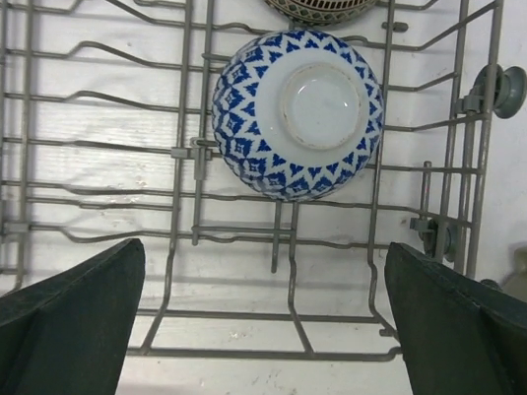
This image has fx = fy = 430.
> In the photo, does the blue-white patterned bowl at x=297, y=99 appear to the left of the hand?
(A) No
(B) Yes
(A)
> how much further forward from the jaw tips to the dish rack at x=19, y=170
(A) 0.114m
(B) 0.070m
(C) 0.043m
(A)
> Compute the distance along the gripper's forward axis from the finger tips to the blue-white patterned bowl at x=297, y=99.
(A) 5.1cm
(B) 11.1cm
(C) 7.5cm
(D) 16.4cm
(B)
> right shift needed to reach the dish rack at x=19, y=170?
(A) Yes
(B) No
(B)
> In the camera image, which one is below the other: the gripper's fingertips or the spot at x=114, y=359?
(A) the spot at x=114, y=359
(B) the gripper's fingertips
(A)
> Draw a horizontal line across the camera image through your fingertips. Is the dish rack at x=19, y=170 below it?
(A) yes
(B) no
(B)
